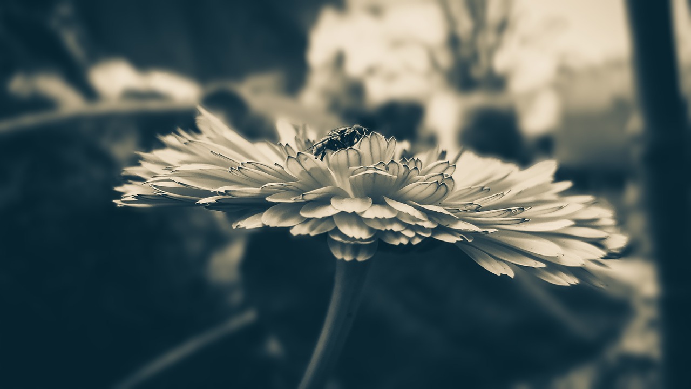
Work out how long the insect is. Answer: About 1.1 centimeters.
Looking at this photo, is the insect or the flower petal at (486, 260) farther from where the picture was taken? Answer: The insect.
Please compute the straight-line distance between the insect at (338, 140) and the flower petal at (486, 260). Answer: About 3.4 centimeters.
